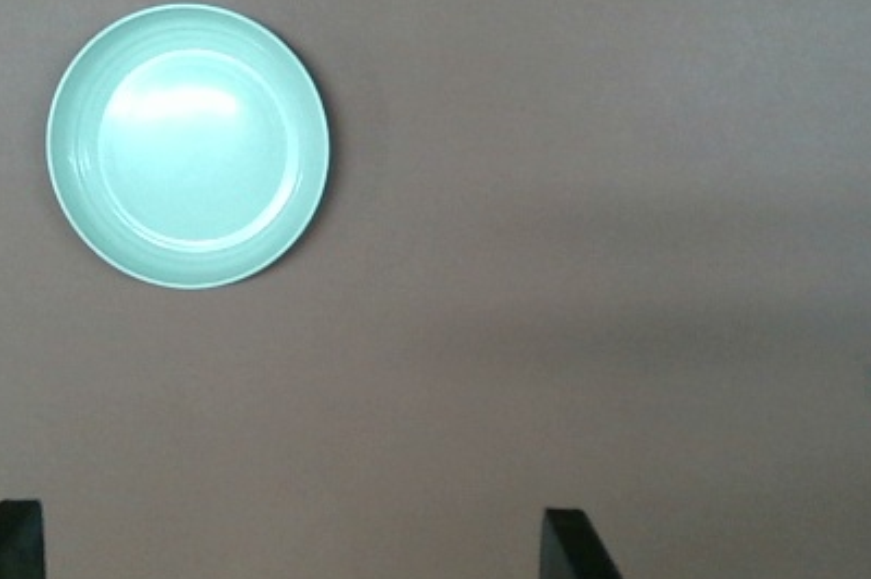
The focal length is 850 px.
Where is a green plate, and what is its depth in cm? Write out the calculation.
Pixel: (188, 140)
Opposite edges: (187, 5), (187, 288)
Span in pixels = 288 − 5 = 283 px
Real span ≈ 20.0 cm
Distance = focal length × real span ÷ span in pixels = 850 × 20.0 ÷ 283 = 60.1 cm
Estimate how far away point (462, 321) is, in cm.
63.2
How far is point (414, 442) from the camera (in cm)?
64.5
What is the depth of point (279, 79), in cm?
60.2
